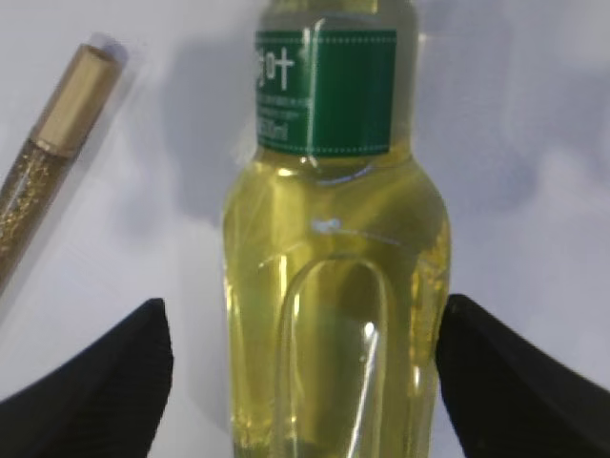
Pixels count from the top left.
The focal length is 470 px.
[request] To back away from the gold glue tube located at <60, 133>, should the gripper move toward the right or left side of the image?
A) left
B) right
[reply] B
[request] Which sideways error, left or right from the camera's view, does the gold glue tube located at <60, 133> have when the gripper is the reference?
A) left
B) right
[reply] A
